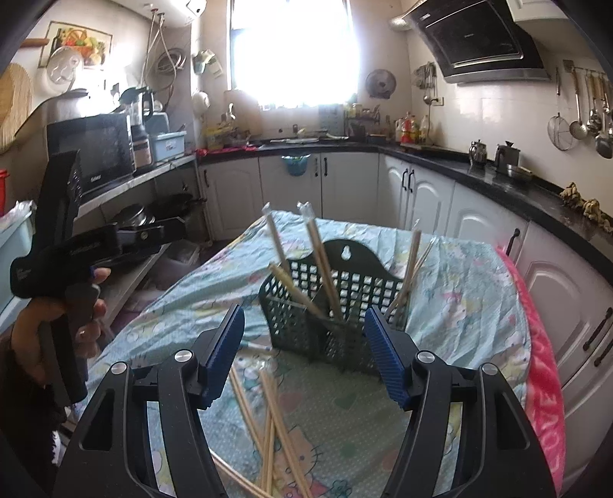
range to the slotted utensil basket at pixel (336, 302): 30.5 cm
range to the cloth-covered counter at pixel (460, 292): 40.0 cm
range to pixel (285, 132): 185.2 cm
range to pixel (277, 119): 180.6 cm
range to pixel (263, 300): 28.6 cm
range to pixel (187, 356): 7.3 cm
